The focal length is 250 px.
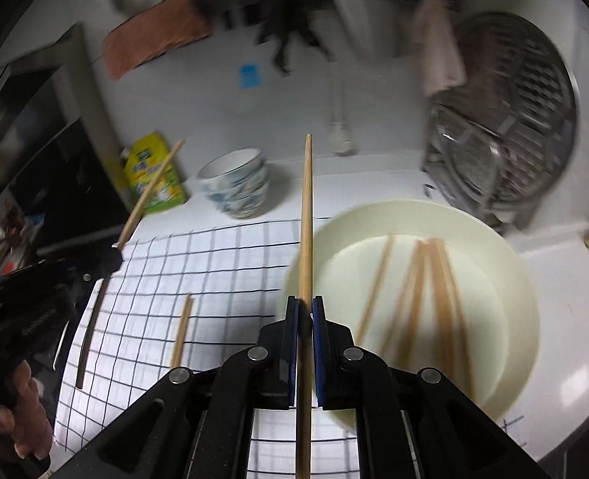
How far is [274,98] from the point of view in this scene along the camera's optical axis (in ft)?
1.344

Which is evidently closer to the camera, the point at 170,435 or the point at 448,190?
the point at 170,435

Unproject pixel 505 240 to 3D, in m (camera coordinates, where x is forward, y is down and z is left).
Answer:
(0.320, -0.003, -0.370)

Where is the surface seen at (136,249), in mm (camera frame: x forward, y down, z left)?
(429, 18, 318)

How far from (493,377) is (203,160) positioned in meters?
0.617

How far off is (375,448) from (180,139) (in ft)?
1.833

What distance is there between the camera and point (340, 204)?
445mm

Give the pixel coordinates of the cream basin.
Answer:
(520, 296)

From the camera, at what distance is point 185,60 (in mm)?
339

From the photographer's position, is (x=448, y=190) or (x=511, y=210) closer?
(x=511, y=210)

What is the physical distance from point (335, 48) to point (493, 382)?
1.746ft

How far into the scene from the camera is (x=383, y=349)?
0.758 ft

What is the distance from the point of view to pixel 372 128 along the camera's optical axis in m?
0.448

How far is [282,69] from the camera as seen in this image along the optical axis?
31.1 centimetres

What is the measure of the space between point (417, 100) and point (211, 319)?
0.531 m

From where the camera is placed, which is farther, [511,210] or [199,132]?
[199,132]

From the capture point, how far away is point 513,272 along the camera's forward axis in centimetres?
21.4

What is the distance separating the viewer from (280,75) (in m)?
0.376
